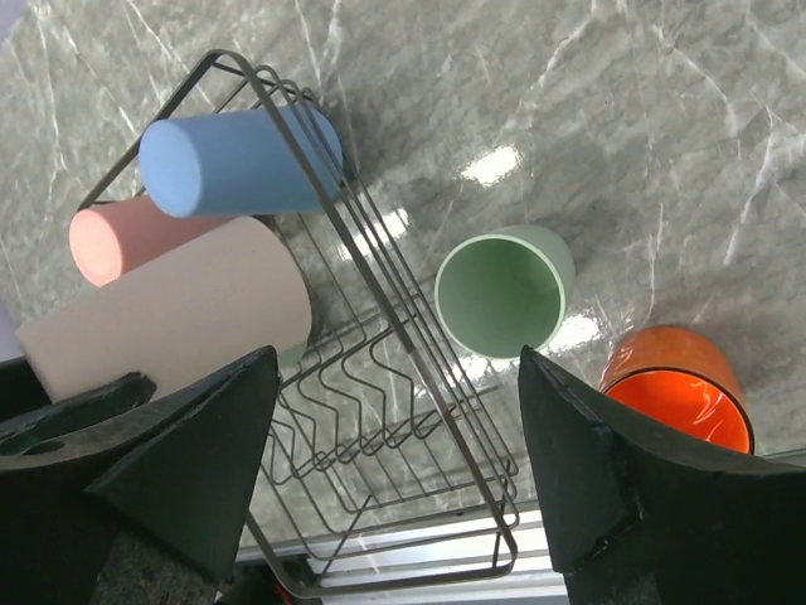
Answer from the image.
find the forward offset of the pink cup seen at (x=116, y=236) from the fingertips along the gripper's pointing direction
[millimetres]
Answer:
182 millimetres
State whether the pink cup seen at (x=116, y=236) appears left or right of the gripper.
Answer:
Left
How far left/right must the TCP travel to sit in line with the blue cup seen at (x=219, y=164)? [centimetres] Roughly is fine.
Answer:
Left by 12 centimetres
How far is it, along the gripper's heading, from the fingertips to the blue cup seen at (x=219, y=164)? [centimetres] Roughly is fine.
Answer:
18 centimetres
